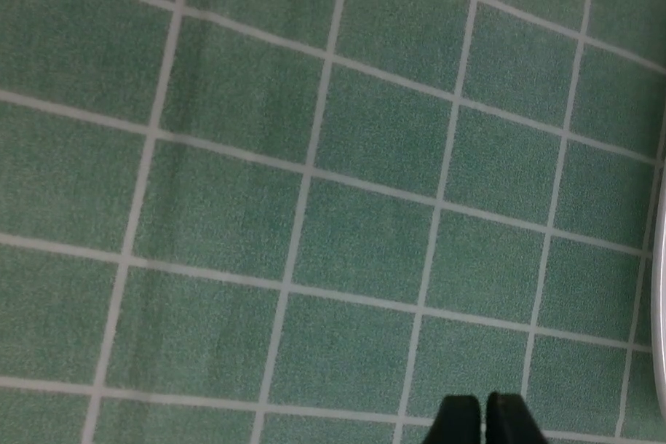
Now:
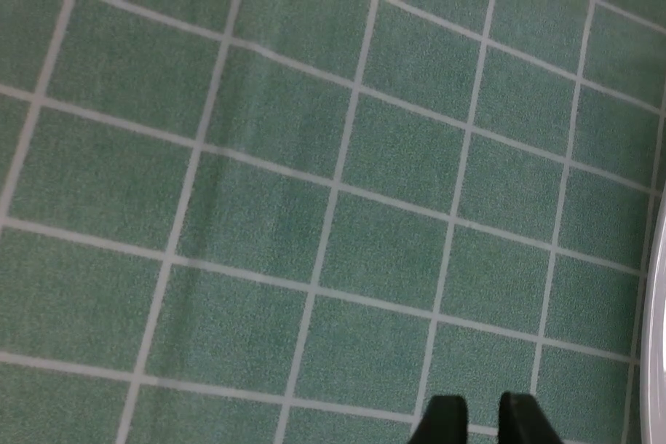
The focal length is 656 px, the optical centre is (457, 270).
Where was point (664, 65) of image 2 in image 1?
out of view
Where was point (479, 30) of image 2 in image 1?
out of view
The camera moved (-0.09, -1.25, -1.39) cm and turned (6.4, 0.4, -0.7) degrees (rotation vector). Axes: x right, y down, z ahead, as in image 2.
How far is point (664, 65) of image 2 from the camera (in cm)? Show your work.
In image 1: out of view, so can't triangulate
Estimated depth ≈ 32.1 cm
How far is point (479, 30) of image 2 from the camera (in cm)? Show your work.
In image 1: out of view, so can't triangulate
Estimated depth ≈ 27.8 cm
